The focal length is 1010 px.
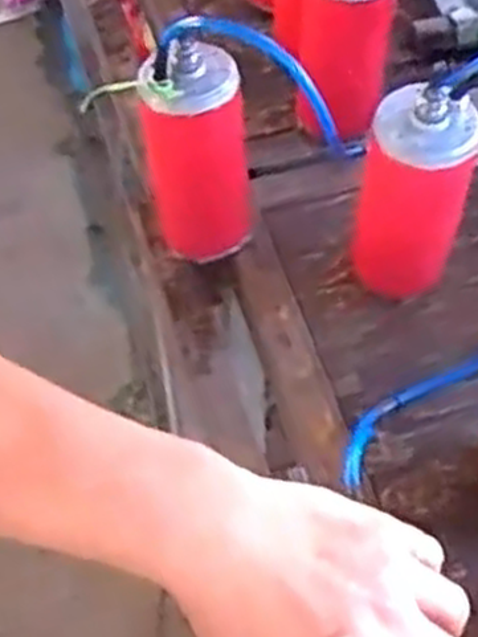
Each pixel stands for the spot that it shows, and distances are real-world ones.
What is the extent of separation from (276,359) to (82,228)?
1.098m

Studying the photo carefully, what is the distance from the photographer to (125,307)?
1.860m

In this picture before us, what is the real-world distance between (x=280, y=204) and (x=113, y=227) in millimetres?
986

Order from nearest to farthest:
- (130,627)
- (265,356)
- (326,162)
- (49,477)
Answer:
1. (49,477)
2. (265,356)
3. (326,162)
4. (130,627)

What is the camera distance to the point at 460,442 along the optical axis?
29.51 inches

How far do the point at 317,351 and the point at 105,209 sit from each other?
1.069 metres

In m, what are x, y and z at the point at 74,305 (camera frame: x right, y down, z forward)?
(-0.276, -0.022, 1.700)

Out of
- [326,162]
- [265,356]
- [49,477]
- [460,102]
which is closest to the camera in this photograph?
[49,477]

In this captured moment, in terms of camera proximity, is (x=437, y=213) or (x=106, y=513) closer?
(x=106, y=513)

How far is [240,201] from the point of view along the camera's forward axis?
2.835 ft

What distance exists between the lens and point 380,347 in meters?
0.805

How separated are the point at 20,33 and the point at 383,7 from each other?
4.568ft

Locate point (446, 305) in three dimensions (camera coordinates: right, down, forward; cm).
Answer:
(16.8, -1.1, 82.2)

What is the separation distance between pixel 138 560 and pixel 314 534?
7.9cm

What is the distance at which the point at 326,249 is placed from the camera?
33.26 inches

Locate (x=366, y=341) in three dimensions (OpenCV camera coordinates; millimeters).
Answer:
(101, 18, 806)

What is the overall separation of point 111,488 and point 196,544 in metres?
0.043

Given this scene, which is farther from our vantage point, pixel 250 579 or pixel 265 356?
pixel 265 356

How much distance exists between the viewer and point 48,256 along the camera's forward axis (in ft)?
6.109

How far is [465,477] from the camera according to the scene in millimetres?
737

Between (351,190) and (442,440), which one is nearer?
(442,440)

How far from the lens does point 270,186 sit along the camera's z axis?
2.905ft

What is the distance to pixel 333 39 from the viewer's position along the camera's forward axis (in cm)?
81.8
